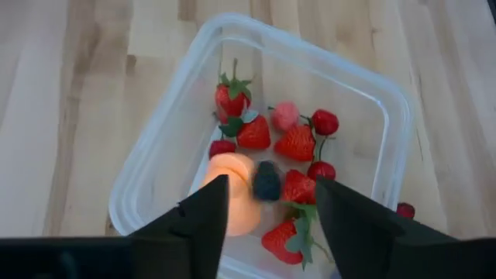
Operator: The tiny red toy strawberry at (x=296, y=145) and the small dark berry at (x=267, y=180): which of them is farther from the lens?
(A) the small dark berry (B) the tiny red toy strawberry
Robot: B
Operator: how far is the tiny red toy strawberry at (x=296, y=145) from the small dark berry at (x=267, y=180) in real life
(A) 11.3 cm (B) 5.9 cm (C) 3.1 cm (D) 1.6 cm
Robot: B
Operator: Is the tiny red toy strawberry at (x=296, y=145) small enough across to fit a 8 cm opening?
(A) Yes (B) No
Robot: A
